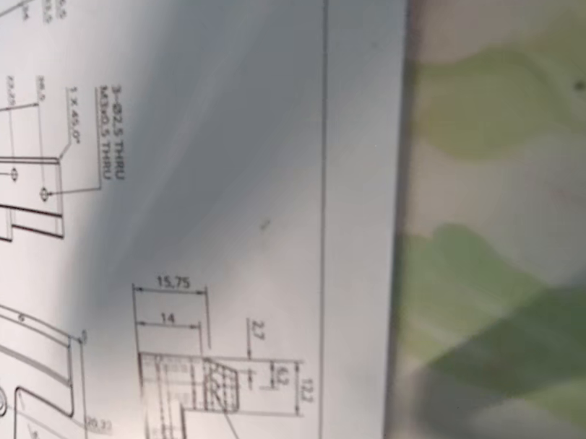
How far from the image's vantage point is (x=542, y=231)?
89 mm

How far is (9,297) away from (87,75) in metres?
0.072

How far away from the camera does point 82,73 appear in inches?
4.45

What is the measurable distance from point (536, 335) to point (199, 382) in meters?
0.070

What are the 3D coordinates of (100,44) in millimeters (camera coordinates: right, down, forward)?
(-46, -39, 109)

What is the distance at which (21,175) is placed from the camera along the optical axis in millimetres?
127

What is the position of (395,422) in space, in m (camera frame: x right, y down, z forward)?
(0.020, 0.040, 0.111)

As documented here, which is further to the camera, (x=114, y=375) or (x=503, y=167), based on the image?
(x=114, y=375)

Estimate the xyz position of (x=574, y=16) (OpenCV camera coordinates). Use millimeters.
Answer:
(37, -26, 80)

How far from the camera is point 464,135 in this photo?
0.090 meters

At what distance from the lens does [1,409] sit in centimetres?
14.3

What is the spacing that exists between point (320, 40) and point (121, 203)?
5.8 cm

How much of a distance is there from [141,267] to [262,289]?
31 millimetres

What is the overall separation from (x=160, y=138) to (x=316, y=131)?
0.035 meters

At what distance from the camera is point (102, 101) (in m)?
0.112

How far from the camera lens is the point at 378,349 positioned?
10.8 cm

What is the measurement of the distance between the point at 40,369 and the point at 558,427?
126 millimetres

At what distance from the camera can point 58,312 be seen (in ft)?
0.424

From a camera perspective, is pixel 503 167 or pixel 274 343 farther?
pixel 274 343

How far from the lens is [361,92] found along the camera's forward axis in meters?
0.096
